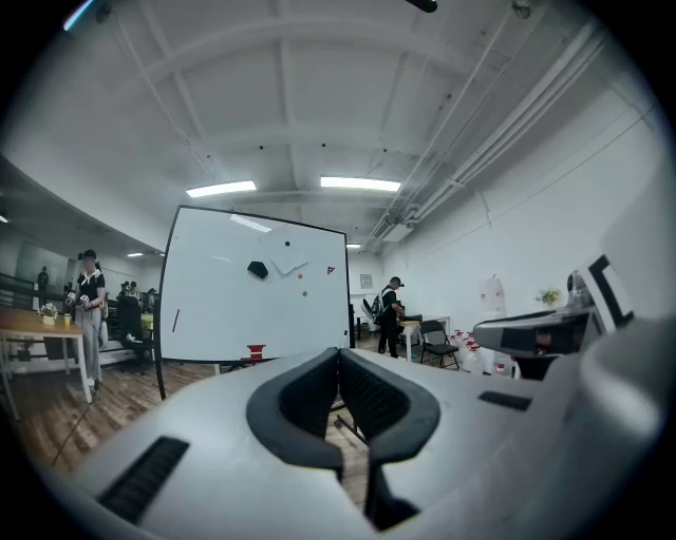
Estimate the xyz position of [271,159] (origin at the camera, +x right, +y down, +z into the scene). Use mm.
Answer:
(-1288, -2136, 2598)

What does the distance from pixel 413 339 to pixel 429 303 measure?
3.487 ft

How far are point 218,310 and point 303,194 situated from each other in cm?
346.4

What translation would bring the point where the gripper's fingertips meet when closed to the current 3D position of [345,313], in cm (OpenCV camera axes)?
(4.8, 28.2, 107.1)

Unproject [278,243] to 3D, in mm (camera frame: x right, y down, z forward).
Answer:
(-406, -180, 1029)

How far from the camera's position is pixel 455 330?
2587 mm

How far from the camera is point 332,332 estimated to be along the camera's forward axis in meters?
1.089

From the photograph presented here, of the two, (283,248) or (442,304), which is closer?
(283,248)

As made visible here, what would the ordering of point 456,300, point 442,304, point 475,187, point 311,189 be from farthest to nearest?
point 311,189 → point 442,304 → point 456,300 → point 475,187

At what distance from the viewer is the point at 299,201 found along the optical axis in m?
3.594

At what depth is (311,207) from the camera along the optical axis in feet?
13.318

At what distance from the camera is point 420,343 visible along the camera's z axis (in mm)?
3716

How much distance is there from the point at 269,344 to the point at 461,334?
2969 mm

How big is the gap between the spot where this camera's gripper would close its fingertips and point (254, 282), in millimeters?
948

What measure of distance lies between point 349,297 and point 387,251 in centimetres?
535.6

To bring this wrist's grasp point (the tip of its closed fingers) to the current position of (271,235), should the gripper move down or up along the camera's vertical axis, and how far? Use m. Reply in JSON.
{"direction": "up", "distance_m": 0.283}

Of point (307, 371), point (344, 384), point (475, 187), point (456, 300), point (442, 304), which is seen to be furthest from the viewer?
point (442, 304)

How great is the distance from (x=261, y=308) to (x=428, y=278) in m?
3.866

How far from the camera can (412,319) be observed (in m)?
3.323

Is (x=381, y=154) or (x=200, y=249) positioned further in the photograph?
(x=381, y=154)

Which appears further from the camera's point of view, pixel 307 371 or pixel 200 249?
pixel 200 249

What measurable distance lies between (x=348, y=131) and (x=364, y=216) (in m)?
2.528

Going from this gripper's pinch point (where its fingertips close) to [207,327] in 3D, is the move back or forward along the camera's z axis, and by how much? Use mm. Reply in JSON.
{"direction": "forward", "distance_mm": 600}

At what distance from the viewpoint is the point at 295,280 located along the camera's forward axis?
1.037 m

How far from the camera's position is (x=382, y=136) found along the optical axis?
219.4cm

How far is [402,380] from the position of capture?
6.3 cm

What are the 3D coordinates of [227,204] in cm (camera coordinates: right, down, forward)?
(-268.9, -159.8, 325.4)
